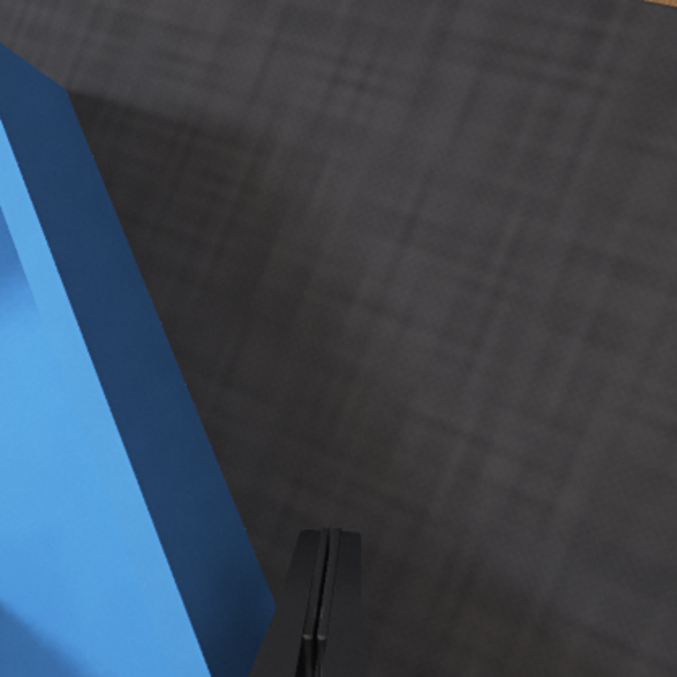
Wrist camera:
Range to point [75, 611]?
Approx. 14.4 cm.
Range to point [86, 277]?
Approx. 13.3 cm.
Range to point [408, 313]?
Approx. 13.3 cm.
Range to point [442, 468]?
Approx. 12.6 cm.
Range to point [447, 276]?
Approx. 13.1 cm.
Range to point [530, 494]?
Approx. 12.0 cm.
